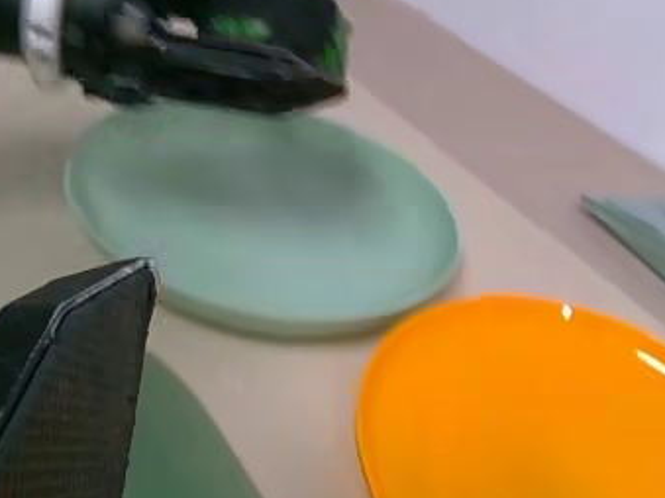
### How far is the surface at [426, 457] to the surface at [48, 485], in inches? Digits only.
9.4

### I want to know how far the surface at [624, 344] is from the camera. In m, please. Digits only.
0.358

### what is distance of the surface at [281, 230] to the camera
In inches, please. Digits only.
15.6

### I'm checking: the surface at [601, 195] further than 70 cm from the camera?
No

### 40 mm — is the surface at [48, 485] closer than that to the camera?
No

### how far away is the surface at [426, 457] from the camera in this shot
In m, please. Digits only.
0.291

